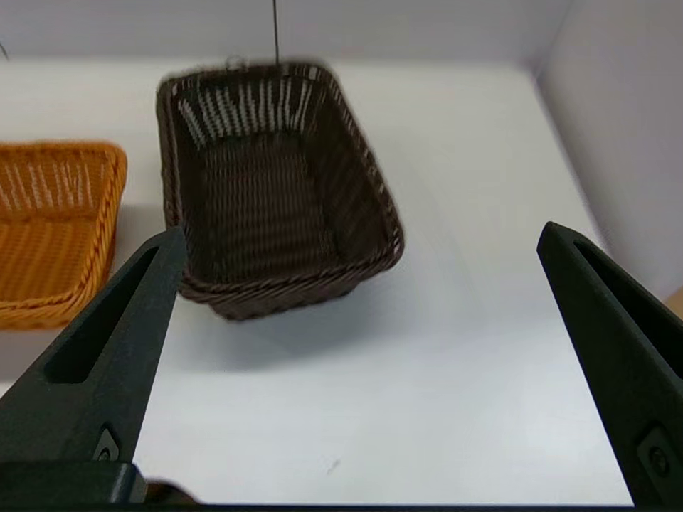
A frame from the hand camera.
Query: How wide must the gripper open to fit around the dark brown basket?
Result: about 7.9 in
